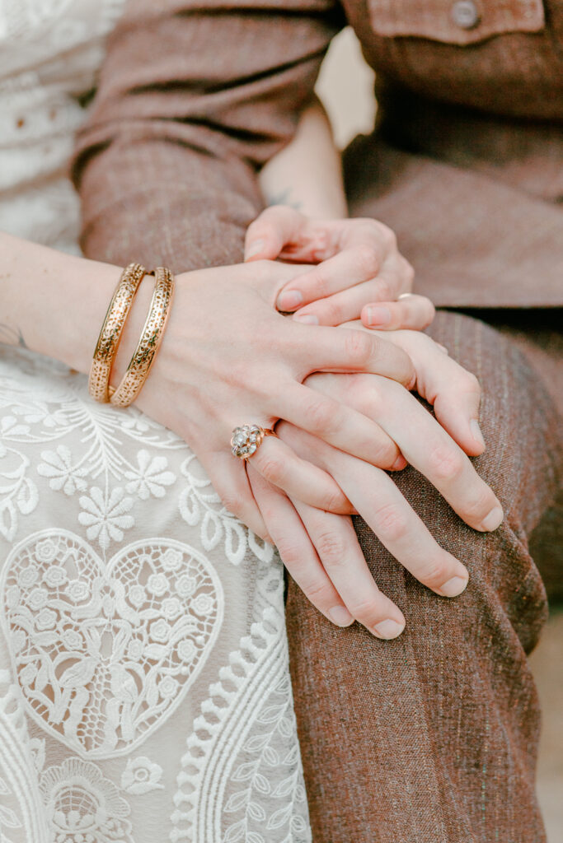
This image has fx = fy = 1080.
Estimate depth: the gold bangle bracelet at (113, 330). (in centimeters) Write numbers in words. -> forty-eight centimetres
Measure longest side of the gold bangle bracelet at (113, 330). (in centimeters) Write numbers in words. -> six centimetres
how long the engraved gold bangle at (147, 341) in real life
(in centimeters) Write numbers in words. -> six centimetres
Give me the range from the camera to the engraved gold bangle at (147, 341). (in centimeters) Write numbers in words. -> forty-eight centimetres
